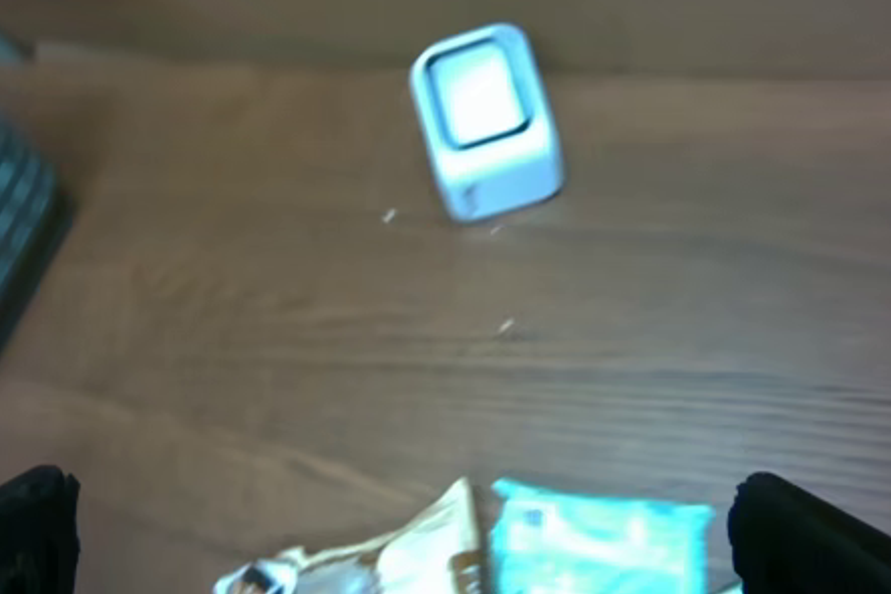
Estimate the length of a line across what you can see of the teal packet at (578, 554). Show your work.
Physical size ≈ 12.2 cm
Opposite edges: (491, 545), (702, 569)
Apparent size = √((702 − 491)² + (569 − 545)²) = 212 px
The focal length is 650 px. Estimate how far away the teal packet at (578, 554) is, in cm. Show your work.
Depth = focal length × physical size ÷ apparent size = 650 × 12.2 ÷ 212 = 37.4 cm
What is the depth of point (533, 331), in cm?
48.1
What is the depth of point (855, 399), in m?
0.406
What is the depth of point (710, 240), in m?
0.479
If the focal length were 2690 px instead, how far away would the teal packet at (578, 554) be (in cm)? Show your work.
Depth = focal length × physical size ÷ apparent size = 2690 × 12.2 ÷ 212 = 154.8 cm
